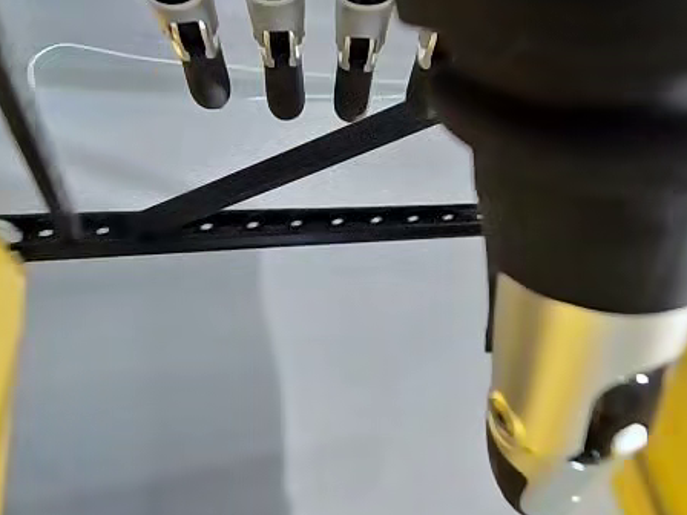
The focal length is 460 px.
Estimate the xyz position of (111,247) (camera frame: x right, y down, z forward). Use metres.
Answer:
(-0.232, -0.011, 0.464)

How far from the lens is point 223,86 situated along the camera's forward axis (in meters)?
0.172

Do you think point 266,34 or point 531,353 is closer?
point 531,353

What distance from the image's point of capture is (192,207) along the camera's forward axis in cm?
47.9

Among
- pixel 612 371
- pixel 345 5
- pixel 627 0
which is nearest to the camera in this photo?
pixel 627 0

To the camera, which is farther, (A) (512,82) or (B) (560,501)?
(B) (560,501)

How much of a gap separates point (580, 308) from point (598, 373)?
0.012 meters

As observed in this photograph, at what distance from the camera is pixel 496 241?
2.60 inches

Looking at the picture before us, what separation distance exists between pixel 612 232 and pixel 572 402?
2.9cm

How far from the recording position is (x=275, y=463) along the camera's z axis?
2.078ft

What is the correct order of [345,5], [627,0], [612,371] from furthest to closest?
[345,5] → [612,371] → [627,0]

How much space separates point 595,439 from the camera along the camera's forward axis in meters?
0.074

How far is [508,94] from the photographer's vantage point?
0.053 metres

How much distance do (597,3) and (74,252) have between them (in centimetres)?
50.2

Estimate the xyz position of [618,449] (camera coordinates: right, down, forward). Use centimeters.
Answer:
(4.3, 3.0, 7.5)

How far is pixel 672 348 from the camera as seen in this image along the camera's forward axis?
64 mm

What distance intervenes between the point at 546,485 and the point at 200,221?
46.1cm

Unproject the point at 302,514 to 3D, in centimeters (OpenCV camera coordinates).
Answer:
(-5.2, 32.6, 61.5)

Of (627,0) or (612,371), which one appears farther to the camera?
(612,371)

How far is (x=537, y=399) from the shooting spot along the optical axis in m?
0.072

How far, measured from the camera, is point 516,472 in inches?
3.29

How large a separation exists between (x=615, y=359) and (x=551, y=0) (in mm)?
47
